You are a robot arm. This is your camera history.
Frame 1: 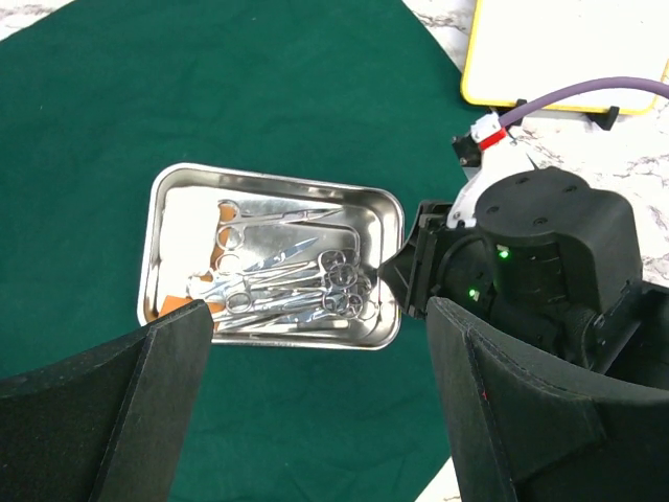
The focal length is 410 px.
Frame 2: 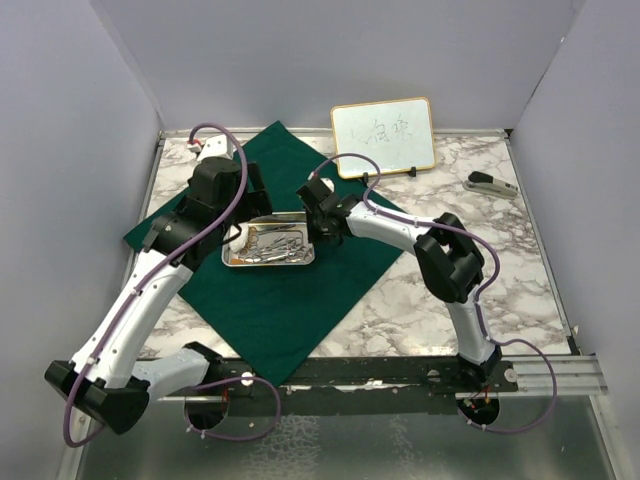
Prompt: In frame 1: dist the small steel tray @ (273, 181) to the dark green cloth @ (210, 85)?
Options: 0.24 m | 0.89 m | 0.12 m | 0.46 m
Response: 0.12 m

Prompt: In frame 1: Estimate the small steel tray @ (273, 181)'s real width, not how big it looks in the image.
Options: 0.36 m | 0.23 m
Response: 0.23 m

